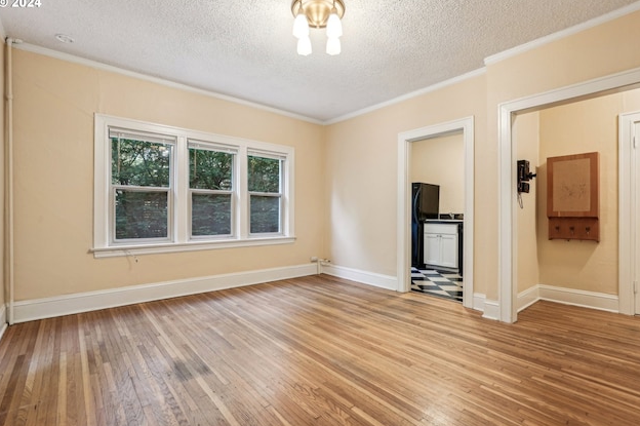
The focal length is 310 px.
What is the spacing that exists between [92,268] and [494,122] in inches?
185

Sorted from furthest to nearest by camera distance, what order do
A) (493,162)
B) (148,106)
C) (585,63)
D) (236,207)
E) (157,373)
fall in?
(236,207), (148,106), (493,162), (585,63), (157,373)

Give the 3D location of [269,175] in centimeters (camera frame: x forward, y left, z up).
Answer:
(511, 84, 63)

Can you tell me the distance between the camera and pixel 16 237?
10.1 feet

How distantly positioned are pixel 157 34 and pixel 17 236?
244cm

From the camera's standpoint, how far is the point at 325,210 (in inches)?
221

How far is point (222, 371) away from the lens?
7.12ft

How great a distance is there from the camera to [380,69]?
3529mm

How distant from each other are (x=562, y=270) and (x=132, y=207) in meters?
5.43

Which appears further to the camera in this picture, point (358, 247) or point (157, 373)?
point (358, 247)

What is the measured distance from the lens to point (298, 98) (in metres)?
4.48

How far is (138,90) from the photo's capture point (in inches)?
149

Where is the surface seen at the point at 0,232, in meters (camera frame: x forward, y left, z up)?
(2.88, 2.98, -0.18)

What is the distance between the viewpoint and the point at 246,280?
469cm

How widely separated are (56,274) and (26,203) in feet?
2.58

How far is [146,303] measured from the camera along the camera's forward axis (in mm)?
3763

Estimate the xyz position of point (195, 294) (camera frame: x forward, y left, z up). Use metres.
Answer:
(4.18, 1.69, -1.10)

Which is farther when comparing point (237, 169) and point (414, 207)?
point (414, 207)

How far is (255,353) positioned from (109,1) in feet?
9.96

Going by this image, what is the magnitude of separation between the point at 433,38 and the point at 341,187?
2.81m

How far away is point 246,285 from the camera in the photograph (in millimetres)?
4654

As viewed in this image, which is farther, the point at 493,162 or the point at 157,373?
the point at 493,162

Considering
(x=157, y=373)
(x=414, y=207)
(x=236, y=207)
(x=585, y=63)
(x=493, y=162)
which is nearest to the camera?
(x=157, y=373)
